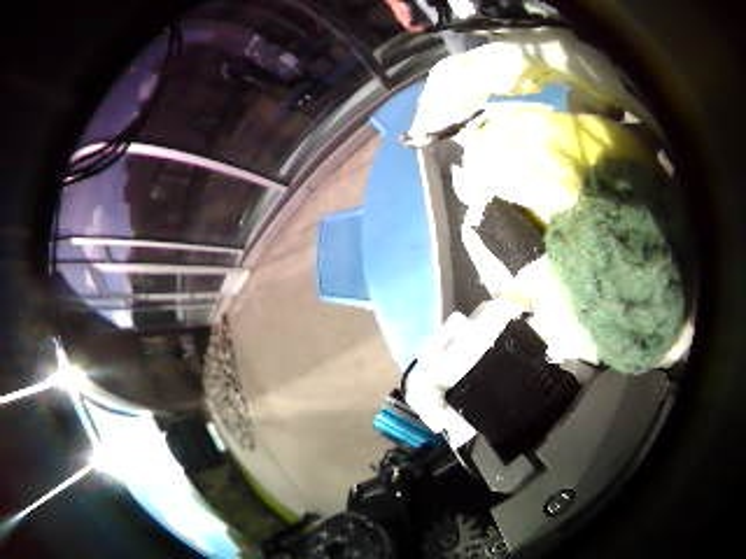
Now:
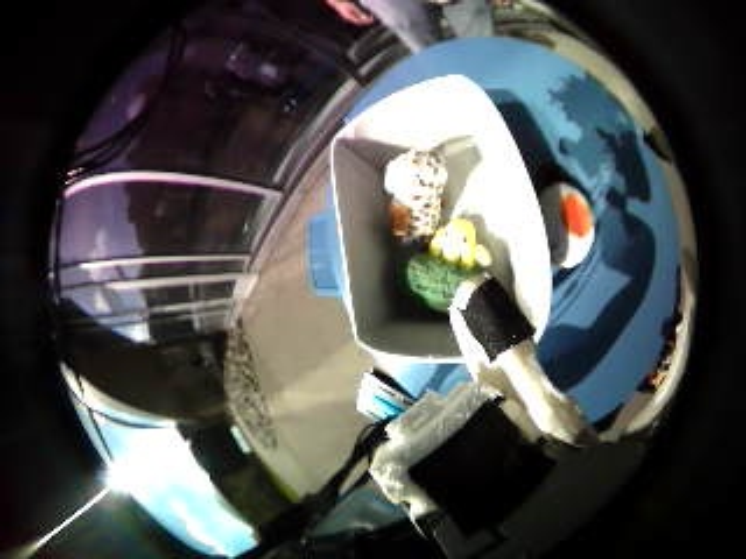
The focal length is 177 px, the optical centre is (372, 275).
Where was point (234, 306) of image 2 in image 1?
[220, 301]
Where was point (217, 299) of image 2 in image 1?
[204, 292]
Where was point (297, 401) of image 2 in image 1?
[281, 406]
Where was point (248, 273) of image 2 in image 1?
[239, 269]
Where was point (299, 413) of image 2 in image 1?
[282, 418]
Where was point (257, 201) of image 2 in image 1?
[258, 193]
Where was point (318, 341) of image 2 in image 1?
[310, 347]
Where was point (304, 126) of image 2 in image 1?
[317, 123]
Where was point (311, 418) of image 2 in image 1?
[295, 424]
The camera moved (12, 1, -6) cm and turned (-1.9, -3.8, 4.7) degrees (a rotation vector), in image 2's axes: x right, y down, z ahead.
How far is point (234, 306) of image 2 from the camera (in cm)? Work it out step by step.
Same point in image 1: (220, 301)
Lens distortion: too large to triangulate
Depth by eye ≈ 289.0 cm
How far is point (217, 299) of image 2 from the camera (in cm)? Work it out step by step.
Same point in image 1: (204, 292)
Lens distortion: too large to triangulate
Depth by eye ≈ 241.7 cm
